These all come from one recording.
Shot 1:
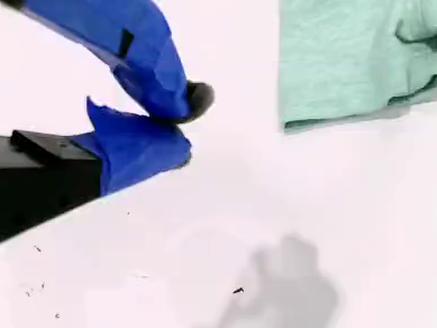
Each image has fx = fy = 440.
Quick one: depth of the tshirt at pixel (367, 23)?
approx. 15.1 cm
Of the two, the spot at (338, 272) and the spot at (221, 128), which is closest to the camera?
the spot at (338, 272)
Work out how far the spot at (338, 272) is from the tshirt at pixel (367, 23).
approx. 8.8 cm
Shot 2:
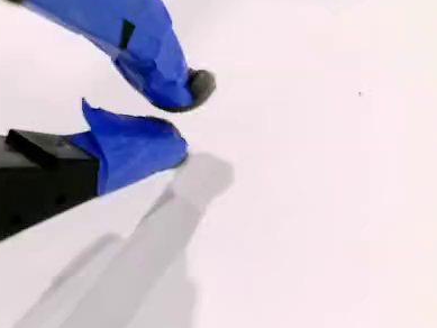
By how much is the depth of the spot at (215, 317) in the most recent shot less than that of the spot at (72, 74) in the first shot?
11.0 cm
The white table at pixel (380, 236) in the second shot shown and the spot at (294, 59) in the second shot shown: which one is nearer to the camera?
the white table at pixel (380, 236) in the second shot shown
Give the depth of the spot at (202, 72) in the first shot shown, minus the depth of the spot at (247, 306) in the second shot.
7.3 cm
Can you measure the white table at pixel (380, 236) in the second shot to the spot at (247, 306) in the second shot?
approx. 4.0 cm
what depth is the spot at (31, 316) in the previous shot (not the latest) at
approx. 24.7 cm
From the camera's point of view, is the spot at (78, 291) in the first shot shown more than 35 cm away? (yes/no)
no
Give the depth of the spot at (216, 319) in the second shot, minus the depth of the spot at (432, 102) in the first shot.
-2.6 cm
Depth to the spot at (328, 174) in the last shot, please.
approx. 13.1 cm
